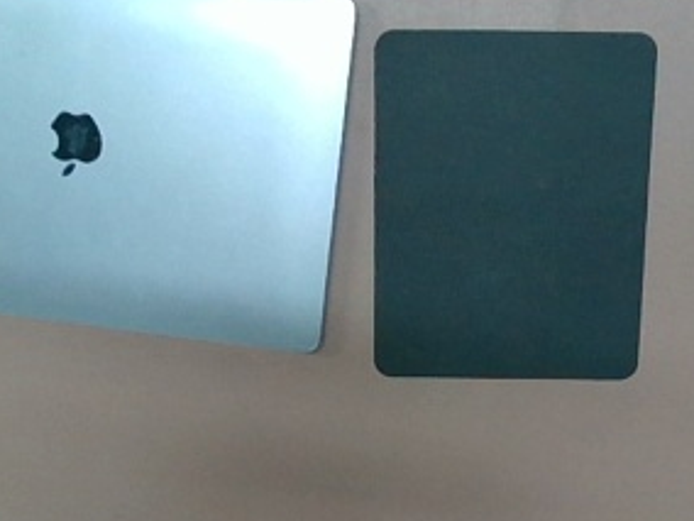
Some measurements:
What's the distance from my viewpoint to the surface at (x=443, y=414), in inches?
roughly 23.2 in

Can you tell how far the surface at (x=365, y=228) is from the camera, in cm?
roughly 57.6 cm

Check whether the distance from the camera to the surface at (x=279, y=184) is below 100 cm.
yes

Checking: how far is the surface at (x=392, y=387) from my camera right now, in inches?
roughly 23.2 in

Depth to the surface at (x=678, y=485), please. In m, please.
roughly 0.584 m

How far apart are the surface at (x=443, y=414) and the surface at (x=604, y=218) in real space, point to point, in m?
roughly 0.156 m

